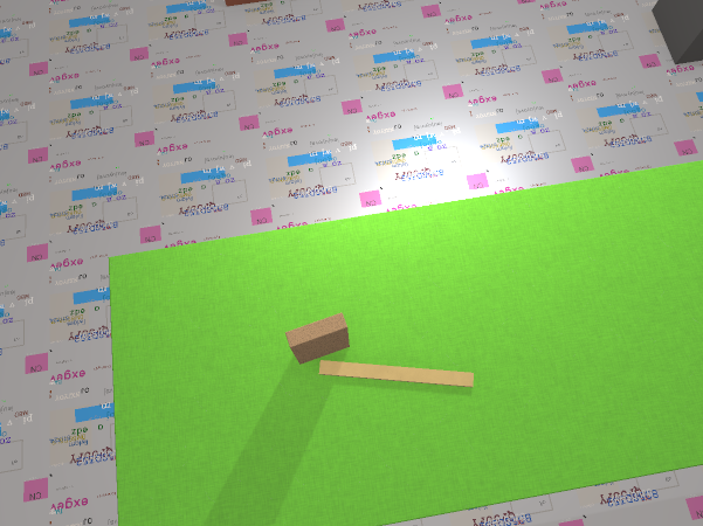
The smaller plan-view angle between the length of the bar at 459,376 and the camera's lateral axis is 5 degrees.
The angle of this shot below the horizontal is 70 degrees.
